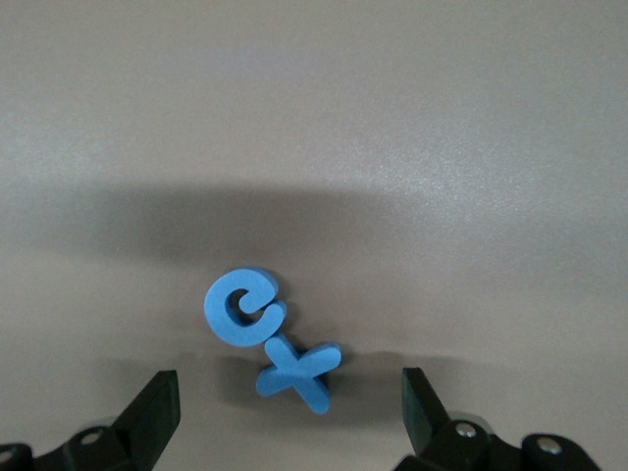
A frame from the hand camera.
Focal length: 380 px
estimated width of the blue curled letter at (238,333) ... 30 millimeters
